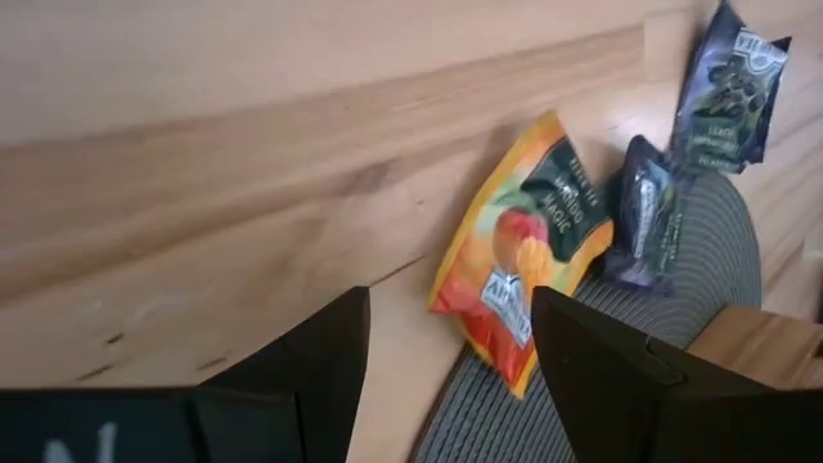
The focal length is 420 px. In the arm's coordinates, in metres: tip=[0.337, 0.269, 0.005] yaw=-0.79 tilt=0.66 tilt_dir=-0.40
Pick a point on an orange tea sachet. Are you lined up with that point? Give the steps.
Orange tea sachet: at (535, 230)
Going straight down, the gripper lands at: (432, 300)
Gap right in the picture ≈ 0.044 m
Gap up in the picture ≈ 0.017 m
Picture right, in the arm's axes = (cos(yaw), sin(yaw)) = (cos(-0.79), sin(-0.79)) = (0.704, -0.710)
Picture up, in the arm's axes = (-sin(yaw), cos(yaw)) = (0.710, 0.704)
Move = gap right × picture right + gap up × picture up = 0.044 × (0.704, -0.710) + 0.017 × (0.710, 0.704) = (0.043, -0.019) m
New position = tip + move = (0.337, 0.269) + (0.043, -0.019) = (0.380, 0.250) m
Distance to move = √(0.043² + (-0.019)²) = 0.047 m
Lined up (within 0.02 m)? 0.047 ≥ 0.02, so no
